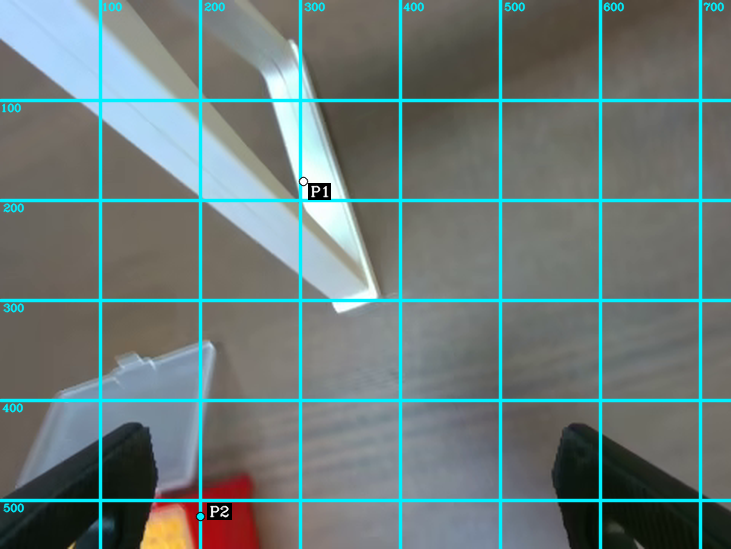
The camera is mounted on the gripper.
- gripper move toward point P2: left by 7.6 cm, down by 14.4 cm, forward by 8.4 cm
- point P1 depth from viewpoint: 29.0 cm
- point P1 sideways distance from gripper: left by 3.2 cm
